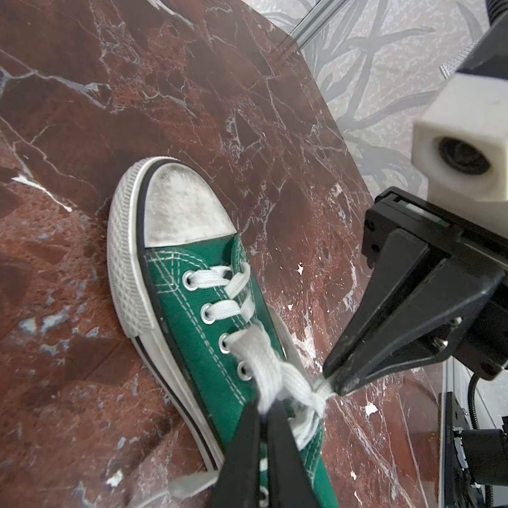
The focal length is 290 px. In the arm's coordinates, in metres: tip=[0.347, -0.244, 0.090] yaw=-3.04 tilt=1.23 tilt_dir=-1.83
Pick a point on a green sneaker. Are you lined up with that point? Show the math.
Green sneaker: pixel (212, 343)
Where the gripper would land if it went straight down: (144, 435)
Gap right in the image ≈ 0.009 m
Gap up in the image ≈ 0.036 m
Image right, in the arm's axes = (cos(yaw), sin(yaw)) = (cos(-3.04), sin(-3.04)) = (-0.995, -0.101)
Image up, in the arm's axes = (-sin(yaw), cos(yaw)) = (0.101, -0.995)
Move = gap right × image right + gap up × image up = 0.009 × (-0.995, -0.101) + 0.036 × (0.101, -0.995) = (-0.005, -0.037) m
New position = tip + move = (0.347, -0.244) + (-0.005, -0.037) = (0.342, -0.281) m
Length of the move = √((-0.005)² + (-0.037)²) = 0.037 m
Lined up (within 0.02 m)? 0.037 ≥ 0.02, so no
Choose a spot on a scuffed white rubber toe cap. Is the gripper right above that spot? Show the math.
Scuffed white rubber toe cap: pixel (184, 212)
Where the gripper would land if it went straight down: (144, 435)
Gap right in the image ≈ -0.023 m, ignoring height (the point only appears right of the landing spot because of the viewpoint)
Gap up in the image ≈ 0.094 m
Image right, in the arm's axes = (cos(yaw), sin(yaw)) = (cos(-3.04), sin(-3.04)) = (-0.995, -0.101)
Image up, in the arm's axes = (-sin(yaw), cos(yaw)) = (0.101, -0.995)
Move = gap right × image right + gap up × image up = -0.023 × (-0.995, -0.101) + 0.094 × (0.101, -0.995) = (0.032, -0.091) m
New position = tip + move = (0.347, -0.244) + (0.032, -0.091) = (0.379, -0.335) m
Length of the move = √(0.032² + (-0.091)²) = 0.096 m
Lined up (within 0.02 m)? 0.096 ≥ 0.02, so no
